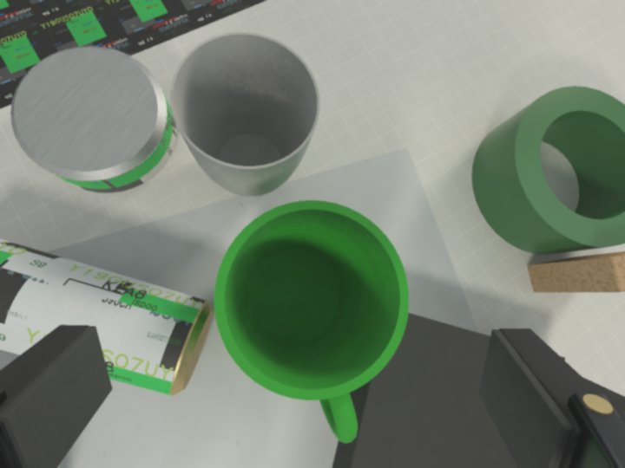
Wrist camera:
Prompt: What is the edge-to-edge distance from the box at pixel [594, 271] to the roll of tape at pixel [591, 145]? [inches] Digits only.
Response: 0.2

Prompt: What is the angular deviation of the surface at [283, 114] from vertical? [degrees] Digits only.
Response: 9

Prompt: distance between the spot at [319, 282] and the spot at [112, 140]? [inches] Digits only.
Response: 6.0

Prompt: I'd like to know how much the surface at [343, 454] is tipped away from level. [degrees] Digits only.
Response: 90

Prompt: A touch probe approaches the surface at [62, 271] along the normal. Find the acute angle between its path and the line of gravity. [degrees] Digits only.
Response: 52

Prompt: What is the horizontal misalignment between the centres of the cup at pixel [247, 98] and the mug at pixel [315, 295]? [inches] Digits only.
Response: 3.7

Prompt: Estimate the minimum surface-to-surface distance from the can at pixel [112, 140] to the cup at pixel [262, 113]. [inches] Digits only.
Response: 0.9

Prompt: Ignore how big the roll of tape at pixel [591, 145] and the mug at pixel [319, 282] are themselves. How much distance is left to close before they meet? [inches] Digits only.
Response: 4.6

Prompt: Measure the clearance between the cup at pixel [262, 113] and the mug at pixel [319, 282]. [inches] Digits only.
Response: 0.8

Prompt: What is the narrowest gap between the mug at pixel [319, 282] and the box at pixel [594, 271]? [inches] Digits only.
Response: 5.4

